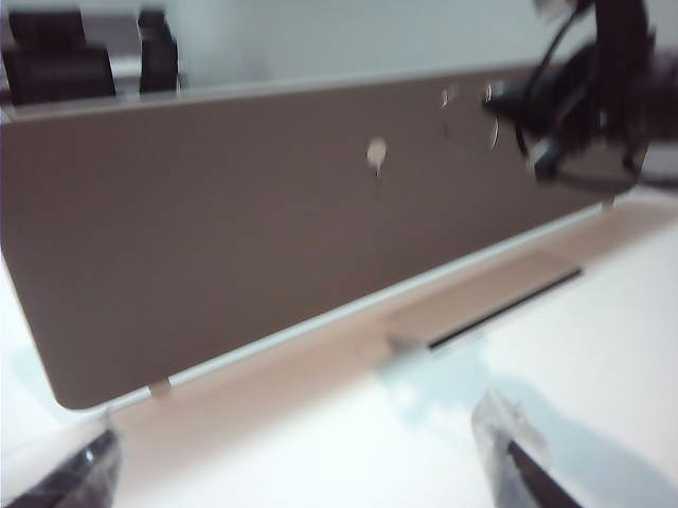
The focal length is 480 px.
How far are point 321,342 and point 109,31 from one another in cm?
315.3

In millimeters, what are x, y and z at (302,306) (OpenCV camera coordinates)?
(-62, 69, 651)

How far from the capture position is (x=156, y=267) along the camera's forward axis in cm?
50.3

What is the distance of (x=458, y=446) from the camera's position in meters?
0.516

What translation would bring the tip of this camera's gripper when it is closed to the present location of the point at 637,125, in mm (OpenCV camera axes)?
(183, -116, 195)

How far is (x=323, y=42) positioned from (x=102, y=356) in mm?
2349

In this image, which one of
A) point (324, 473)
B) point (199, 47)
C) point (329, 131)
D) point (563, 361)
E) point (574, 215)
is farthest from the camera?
point (199, 47)

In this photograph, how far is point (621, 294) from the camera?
2.560 feet

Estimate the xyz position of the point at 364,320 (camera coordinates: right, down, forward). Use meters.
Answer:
(0.025, 0.097, 0.719)

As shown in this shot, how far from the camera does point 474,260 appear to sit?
881mm

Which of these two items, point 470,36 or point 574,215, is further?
point 470,36

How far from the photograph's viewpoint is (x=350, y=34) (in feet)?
7.696

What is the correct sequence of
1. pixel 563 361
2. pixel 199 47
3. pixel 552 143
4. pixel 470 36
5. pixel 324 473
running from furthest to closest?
pixel 199 47 → pixel 470 36 → pixel 563 361 → pixel 324 473 → pixel 552 143

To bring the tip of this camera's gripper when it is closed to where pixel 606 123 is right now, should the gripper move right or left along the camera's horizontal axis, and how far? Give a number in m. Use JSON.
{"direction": "right", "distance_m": 0.170}

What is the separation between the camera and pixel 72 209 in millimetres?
433

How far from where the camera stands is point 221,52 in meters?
3.294

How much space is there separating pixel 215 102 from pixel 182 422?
35.2cm

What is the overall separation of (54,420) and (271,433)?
248 mm

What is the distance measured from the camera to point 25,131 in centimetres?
39.0

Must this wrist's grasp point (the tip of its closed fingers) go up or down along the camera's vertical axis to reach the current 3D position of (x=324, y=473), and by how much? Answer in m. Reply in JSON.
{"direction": "down", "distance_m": 0.182}

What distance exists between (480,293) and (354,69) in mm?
1905

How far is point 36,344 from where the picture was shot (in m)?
0.466

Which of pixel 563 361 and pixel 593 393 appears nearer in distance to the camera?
pixel 593 393

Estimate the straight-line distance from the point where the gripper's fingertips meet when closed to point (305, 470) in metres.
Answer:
0.435

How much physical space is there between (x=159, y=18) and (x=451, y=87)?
2785 millimetres

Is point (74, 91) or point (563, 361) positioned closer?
point (563, 361)

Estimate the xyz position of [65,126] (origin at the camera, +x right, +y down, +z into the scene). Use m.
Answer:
(-0.237, -0.108, 0.405)
